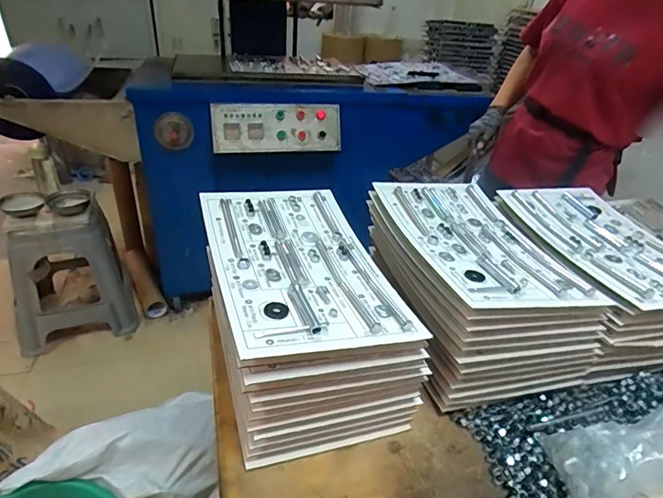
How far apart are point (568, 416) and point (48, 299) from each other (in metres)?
2.082

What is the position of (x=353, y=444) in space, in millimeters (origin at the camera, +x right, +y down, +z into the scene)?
(30, 273, 605)

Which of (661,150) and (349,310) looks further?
(661,150)

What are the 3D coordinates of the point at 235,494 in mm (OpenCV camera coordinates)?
(-117, 300, 529)

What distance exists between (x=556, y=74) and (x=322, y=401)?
3.382 ft

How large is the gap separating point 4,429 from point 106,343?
0.617 meters

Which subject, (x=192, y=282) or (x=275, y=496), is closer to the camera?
(x=275, y=496)

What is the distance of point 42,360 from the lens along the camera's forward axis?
161.0 cm

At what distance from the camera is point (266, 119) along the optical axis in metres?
1.532

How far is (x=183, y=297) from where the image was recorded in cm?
188.5

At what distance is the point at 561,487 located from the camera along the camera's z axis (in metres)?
0.542

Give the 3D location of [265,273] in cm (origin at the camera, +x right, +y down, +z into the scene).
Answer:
(-9.0, 3.3, 59.6)

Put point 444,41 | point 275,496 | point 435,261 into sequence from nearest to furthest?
1. point 275,496
2. point 435,261
3. point 444,41

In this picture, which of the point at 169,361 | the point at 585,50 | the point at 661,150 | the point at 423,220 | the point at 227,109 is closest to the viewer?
the point at 423,220

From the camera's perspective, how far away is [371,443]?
612 mm

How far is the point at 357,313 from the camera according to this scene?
555 mm

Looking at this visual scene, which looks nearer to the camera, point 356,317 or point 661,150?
point 356,317

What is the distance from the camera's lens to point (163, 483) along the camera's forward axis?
1.063m

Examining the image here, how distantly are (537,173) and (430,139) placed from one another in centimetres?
68.9

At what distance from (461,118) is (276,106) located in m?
0.782

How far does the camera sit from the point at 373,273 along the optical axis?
641mm

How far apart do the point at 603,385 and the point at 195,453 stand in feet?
3.122

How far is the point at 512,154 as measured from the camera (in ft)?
4.000
